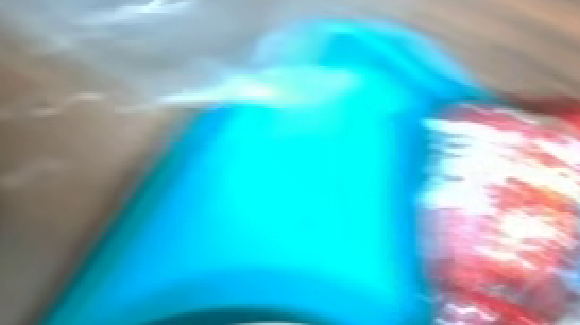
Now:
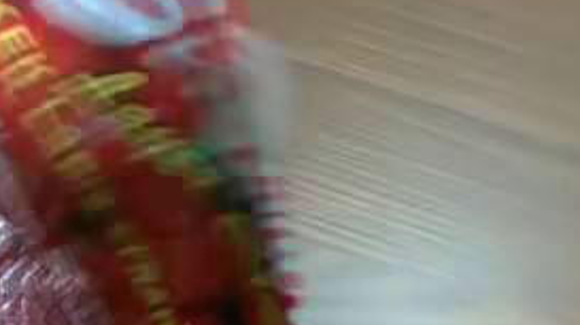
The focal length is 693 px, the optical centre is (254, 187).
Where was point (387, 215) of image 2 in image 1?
out of view
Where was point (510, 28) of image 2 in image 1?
out of view
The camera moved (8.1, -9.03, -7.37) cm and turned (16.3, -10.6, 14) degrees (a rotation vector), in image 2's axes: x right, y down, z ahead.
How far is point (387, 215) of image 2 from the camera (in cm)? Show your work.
Same point in image 1: out of view, so can't triangulate
Depth by eye ≈ 35.2 cm
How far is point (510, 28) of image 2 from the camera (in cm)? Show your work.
Same point in image 1: out of view, so can't triangulate
Depth by eye ≈ 37.2 cm
